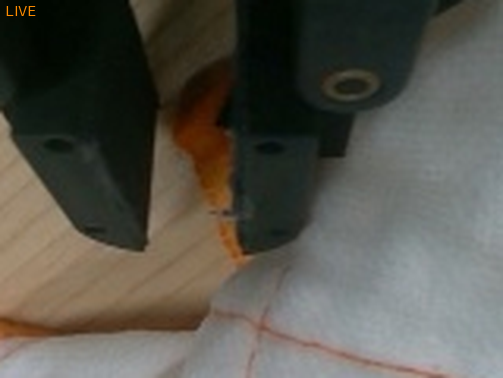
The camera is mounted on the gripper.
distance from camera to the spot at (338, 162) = 9.1 cm
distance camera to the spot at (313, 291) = 9.8 cm
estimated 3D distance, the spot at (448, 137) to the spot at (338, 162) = 1.6 cm
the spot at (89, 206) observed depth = 8.7 cm
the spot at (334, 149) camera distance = 8.7 cm
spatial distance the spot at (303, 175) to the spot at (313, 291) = 2.5 cm
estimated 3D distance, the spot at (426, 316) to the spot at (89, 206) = 4.6 cm
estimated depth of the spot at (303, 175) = 8.0 cm
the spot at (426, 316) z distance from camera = 9.0 cm
